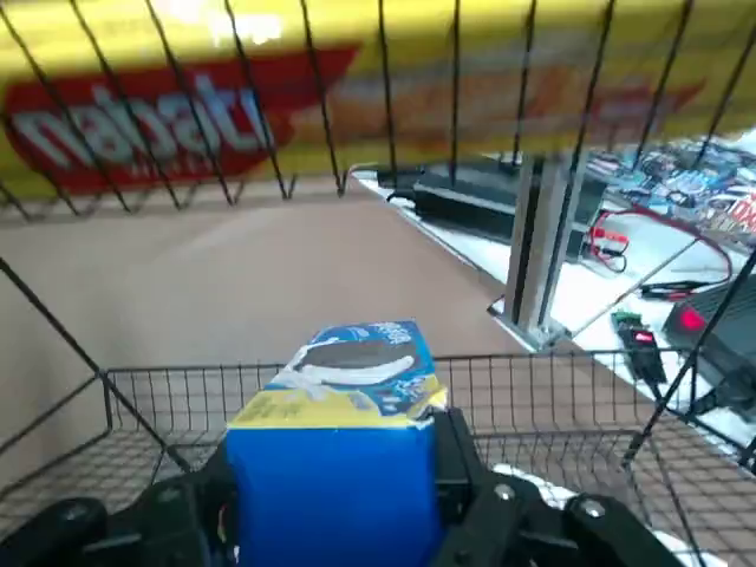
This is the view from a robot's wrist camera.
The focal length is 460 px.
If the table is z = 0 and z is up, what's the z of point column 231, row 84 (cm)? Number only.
38.0
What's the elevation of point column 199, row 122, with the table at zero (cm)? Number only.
37.3
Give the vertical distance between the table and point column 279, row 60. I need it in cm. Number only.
38.4
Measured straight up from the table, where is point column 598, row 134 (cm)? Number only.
36.2
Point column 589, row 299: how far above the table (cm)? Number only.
0.0
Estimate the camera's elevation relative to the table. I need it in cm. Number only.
41.1
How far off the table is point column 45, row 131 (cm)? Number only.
37.4
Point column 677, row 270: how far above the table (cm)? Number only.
0.0
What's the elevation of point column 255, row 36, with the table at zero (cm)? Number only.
38.9
